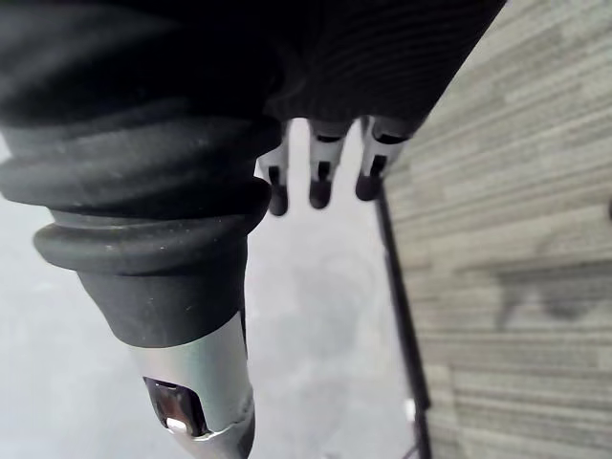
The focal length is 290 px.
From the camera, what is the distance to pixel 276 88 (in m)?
0.057

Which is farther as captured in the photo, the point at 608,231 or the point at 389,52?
the point at 608,231

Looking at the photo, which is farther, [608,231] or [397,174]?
[397,174]

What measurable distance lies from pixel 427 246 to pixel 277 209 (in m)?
0.510

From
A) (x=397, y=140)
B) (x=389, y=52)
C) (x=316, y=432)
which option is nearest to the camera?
(x=389, y=52)

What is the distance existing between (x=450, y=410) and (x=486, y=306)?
22.5 cm

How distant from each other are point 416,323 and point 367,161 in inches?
22.15

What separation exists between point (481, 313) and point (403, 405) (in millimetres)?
235

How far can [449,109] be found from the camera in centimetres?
56.6

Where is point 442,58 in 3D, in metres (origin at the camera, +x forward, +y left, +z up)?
(0.069, -0.035, 0.044)

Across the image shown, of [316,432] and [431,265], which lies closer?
[316,432]

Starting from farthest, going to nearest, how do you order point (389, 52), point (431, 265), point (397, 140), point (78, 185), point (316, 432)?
point (431, 265) → point (316, 432) → point (397, 140) → point (389, 52) → point (78, 185)

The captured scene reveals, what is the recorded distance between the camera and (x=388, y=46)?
62 millimetres

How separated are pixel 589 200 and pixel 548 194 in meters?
0.051

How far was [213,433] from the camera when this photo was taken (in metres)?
0.073

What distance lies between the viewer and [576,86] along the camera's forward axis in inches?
17.18

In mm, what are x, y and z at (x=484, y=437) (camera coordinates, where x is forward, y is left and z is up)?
(528, -343, -365)

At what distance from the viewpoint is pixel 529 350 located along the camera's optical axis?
0.481 meters

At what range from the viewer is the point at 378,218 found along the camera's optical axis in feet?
2.057

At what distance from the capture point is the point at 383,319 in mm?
573

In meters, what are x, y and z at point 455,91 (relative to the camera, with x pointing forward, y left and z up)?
(0.559, -0.304, 0.288)

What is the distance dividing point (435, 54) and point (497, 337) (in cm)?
59.3

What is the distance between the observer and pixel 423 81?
3.04 inches
